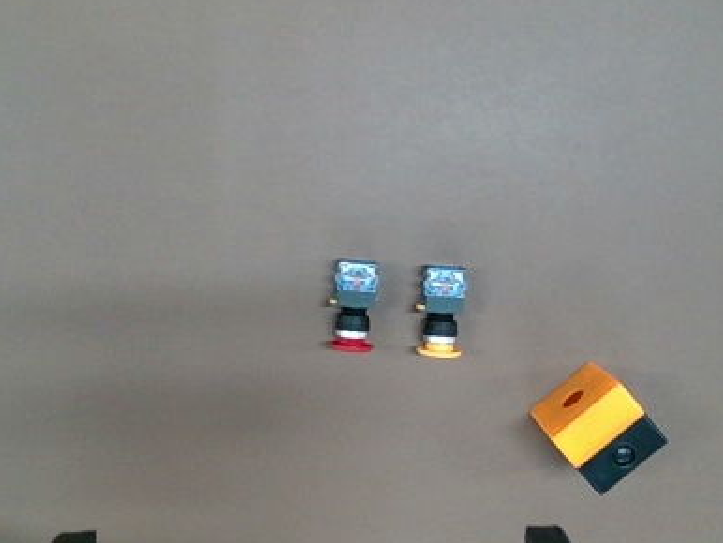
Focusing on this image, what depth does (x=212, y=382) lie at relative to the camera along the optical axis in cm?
64.1

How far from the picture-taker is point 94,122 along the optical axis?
61.4 centimetres

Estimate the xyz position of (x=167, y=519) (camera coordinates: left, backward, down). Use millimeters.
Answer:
(176, -655, 226)

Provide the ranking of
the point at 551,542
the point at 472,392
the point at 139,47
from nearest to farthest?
the point at 551,542 → the point at 139,47 → the point at 472,392

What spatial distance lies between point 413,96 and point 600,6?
17.3 cm

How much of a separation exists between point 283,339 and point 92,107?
25.6 cm

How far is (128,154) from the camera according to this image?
617 mm

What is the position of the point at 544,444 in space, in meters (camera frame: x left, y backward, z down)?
(-0.165, -0.652, 0.157)

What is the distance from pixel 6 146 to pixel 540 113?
45.5 centimetres

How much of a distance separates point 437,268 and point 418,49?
18.4cm

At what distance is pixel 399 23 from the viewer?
0.606 meters

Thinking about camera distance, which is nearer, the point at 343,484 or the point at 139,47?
the point at 139,47

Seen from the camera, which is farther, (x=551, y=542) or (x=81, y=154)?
(x=81, y=154)

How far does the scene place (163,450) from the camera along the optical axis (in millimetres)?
647

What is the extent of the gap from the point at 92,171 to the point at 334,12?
0.804 feet

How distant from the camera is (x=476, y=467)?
654 mm

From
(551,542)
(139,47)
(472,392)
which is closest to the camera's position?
(551,542)

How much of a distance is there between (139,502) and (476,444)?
0.309 metres

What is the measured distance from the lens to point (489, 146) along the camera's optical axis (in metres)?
0.620

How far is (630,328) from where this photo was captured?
0.641 meters

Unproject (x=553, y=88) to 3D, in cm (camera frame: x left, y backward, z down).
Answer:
(-16.2, -61.4, -15.4)

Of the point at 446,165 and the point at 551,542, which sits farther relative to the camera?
the point at 446,165

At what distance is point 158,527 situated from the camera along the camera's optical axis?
0.655m
